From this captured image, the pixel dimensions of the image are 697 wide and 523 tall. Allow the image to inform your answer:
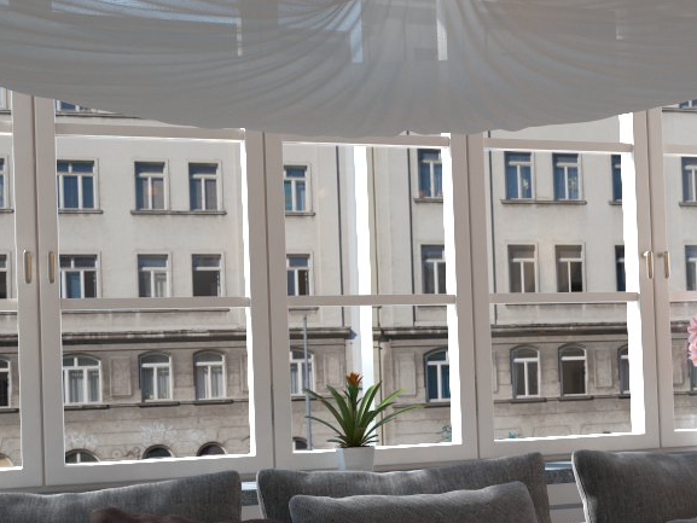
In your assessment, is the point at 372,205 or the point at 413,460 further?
the point at 372,205

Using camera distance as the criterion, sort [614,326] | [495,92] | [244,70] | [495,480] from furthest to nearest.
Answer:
[614,326], [495,480], [495,92], [244,70]

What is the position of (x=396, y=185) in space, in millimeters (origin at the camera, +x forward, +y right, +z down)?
(55059, 2494, -3855)

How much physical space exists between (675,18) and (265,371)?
2502mm

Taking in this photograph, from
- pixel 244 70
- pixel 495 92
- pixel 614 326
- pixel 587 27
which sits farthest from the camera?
pixel 614 326

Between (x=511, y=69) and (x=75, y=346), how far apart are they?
193ft

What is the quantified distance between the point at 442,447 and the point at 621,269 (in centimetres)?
5001

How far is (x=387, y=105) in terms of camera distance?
1342 millimetres

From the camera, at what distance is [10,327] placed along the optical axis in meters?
58.2

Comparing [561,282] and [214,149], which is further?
[214,149]

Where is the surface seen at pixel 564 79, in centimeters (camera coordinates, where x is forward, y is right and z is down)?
(123, 25, -21)

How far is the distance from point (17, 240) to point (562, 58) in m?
2.42

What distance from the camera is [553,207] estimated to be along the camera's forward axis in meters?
53.1

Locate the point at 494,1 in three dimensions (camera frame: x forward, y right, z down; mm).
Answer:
(1141, 154, -272)

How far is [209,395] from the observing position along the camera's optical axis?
5736cm

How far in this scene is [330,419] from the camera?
5634 cm

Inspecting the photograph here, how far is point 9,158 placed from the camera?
193 feet

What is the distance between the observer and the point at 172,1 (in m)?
0.96

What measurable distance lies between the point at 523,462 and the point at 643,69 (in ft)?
6.39

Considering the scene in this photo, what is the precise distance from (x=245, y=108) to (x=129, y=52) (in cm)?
24

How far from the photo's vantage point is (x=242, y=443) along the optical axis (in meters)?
56.7

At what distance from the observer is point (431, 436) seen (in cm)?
5302

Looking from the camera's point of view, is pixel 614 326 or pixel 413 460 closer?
pixel 413 460
